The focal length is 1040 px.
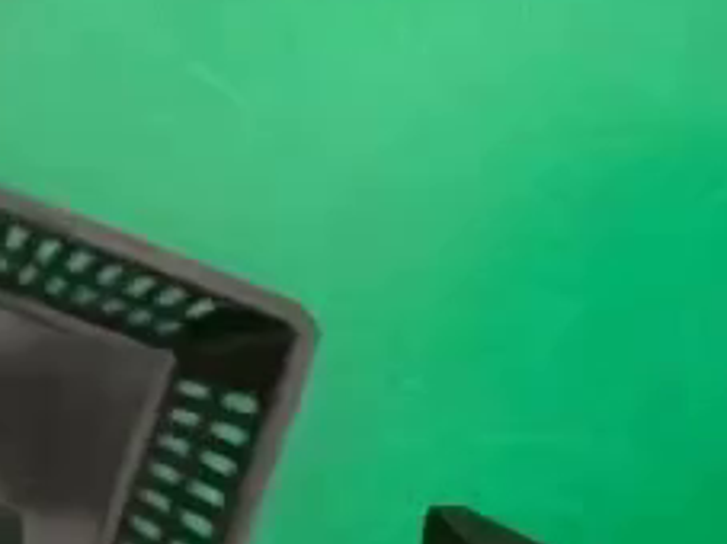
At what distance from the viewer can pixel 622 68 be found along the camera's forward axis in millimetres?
307

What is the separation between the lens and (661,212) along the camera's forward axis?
311 mm

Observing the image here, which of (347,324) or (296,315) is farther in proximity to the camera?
(347,324)

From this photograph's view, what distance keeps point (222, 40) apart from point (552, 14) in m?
0.091

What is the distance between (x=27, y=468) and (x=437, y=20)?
15.5 centimetres

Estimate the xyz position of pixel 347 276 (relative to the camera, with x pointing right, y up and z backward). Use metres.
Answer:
(-0.005, -0.002, -0.271)

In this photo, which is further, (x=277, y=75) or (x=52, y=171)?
(x=277, y=75)

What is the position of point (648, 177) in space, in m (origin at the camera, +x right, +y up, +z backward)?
(0.075, 0.024, -0.310)

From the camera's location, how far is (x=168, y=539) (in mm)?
221

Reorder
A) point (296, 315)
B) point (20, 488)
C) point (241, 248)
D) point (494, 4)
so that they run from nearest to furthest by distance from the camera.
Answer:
point (296, 315)
point (20, 488)
point (241, 248)
point (494, 4)

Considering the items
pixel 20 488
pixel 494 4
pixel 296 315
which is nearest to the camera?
pixel 296 315

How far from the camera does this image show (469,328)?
0.285 m

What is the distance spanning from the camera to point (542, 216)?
0.296m

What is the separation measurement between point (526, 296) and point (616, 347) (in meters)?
0.031

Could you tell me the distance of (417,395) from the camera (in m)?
0.278

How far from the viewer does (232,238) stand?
0.850ft

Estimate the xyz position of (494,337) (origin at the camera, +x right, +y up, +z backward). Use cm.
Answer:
(3.3, -1.8, -28.9)

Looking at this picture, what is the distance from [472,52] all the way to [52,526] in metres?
0.162

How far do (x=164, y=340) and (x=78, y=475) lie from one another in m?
0.039

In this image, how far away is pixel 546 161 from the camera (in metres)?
0.297

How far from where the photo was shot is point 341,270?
27.1 cm

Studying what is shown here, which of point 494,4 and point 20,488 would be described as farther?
point 494,4

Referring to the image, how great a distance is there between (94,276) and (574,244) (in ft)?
0.460
